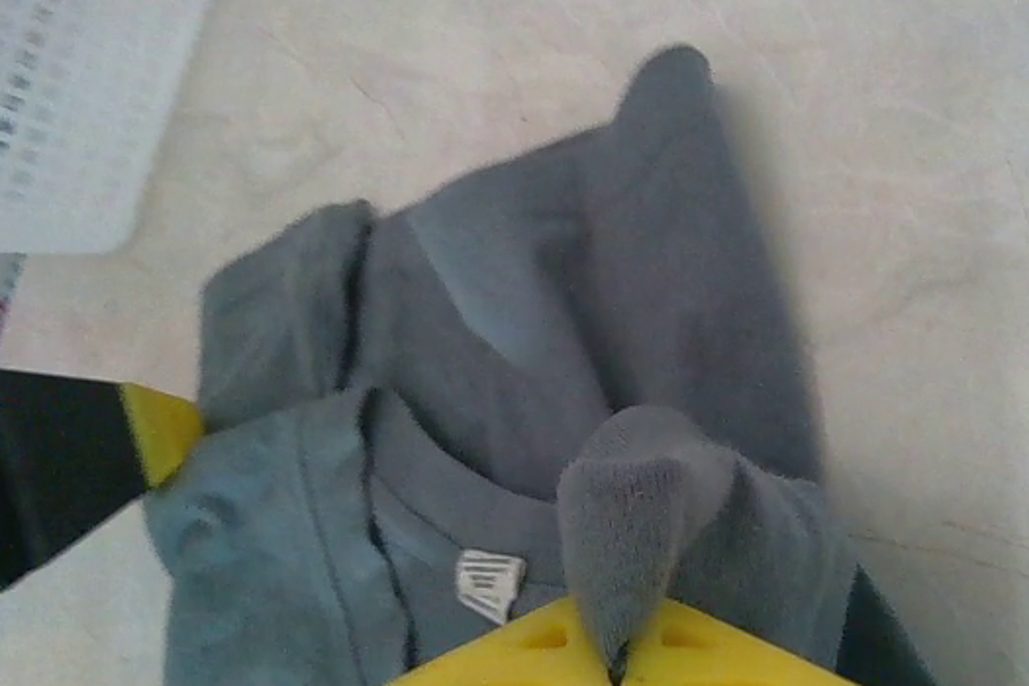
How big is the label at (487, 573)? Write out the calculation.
Actual size: about 1.6 cm
Endpoints: (476, 610), (495, 552)
Size in pixels = sqrt((495 - 476)^2 + (610 - 552)^2) = 61 px
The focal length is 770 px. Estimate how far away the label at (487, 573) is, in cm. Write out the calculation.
Distance = focal length * actual size / size in pixels = 770 * 1.6 / 61 = 20.2 cm
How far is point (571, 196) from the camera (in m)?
0.230
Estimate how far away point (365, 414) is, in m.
0.255
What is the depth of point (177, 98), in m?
0.421
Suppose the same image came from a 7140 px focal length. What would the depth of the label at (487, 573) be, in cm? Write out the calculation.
Distance = focal length * actual size / size in pixels = 7140 * 1.6 / 61 = 187.3 cm
